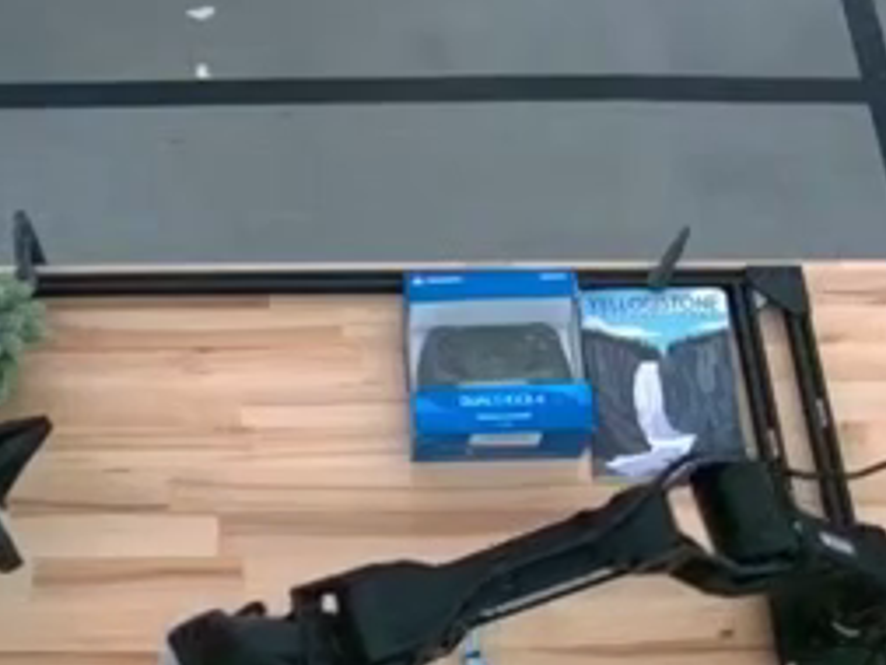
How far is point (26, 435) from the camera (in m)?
0.918
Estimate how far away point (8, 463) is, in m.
0.912
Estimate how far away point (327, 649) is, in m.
0.755
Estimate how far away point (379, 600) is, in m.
0.743
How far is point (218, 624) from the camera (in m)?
0.744
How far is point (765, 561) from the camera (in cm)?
71.2
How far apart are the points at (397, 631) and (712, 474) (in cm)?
23.7
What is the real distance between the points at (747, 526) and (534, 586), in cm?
14.2
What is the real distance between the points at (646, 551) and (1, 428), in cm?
52.4
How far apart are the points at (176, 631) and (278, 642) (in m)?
0.148
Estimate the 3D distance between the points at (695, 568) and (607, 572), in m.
0.055
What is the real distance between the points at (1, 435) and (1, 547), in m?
0.111
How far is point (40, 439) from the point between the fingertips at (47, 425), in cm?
1.5
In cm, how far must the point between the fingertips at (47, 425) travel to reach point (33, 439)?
2.2
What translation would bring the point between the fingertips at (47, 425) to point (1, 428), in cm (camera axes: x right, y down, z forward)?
-3.4, 0.3, -1.6
